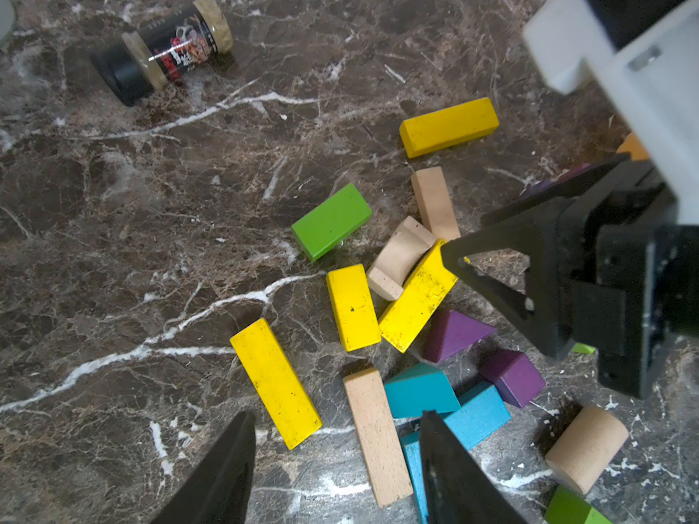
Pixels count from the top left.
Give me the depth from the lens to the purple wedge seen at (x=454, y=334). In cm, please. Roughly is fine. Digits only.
23
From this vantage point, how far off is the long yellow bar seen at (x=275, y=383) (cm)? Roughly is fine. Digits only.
22
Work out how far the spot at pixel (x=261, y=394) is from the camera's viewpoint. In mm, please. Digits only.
218
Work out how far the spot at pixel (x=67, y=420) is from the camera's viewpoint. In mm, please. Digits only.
208
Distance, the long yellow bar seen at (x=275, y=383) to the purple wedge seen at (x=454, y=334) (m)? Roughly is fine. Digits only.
0.14
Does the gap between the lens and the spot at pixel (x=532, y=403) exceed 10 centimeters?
Yes
